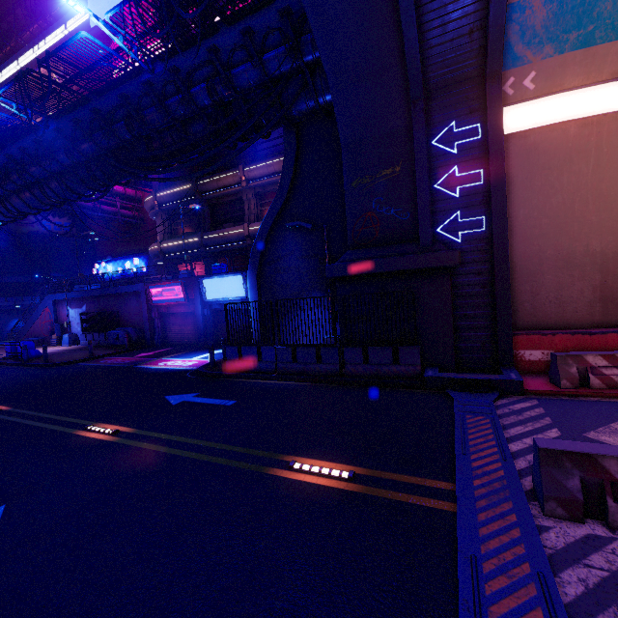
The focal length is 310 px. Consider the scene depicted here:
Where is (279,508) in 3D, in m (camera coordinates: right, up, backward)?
(-0.44, -2.97, -4.61)

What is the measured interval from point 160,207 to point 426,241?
27.2 metres

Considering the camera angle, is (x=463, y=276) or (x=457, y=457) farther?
(x=463, y=276)

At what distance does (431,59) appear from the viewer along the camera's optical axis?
927 cm

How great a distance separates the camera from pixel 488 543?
3.63 m

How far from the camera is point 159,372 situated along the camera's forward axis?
1453cm

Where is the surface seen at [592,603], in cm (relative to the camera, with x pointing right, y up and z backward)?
(272, -282, -296)

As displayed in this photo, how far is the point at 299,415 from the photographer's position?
8055mm

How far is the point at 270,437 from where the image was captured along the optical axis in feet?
22.7

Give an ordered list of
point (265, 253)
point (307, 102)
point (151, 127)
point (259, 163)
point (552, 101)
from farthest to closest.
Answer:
point (259, 163)
point (265, 253)
point (151, 127)
point (307, 102)
point (552, 101)

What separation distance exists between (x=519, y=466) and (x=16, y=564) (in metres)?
7.38

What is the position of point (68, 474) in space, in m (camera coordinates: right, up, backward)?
(-4.71, -3.23, -6.04)

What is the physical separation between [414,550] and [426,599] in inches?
22.9

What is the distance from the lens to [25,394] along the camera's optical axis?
12375 mm

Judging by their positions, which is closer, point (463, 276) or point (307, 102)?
point (463, 276)

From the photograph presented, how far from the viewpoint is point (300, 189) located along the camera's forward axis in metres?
15.5

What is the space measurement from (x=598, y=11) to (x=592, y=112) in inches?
97.7

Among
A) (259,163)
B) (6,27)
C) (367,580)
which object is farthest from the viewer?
(6,27)

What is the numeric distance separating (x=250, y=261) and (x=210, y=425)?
10.5 metres

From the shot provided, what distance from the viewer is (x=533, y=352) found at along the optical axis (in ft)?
31.4

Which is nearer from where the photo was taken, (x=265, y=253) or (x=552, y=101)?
(x=552, y=101)

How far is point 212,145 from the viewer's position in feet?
45.9

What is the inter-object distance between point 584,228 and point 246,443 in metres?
11.4
